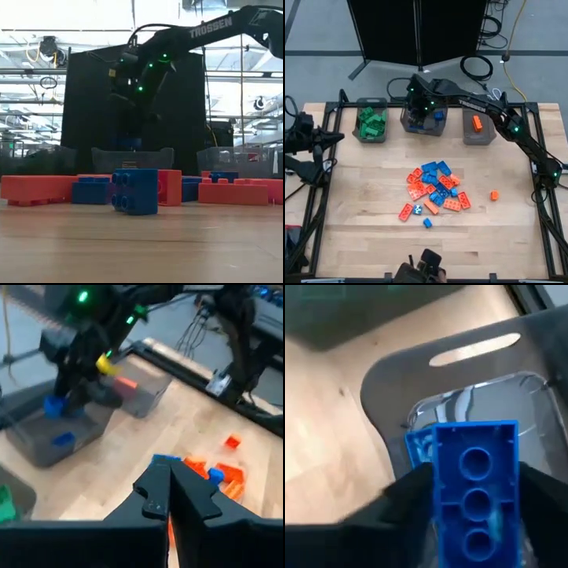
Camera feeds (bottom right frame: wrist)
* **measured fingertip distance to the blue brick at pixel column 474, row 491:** 1.5 centimeters
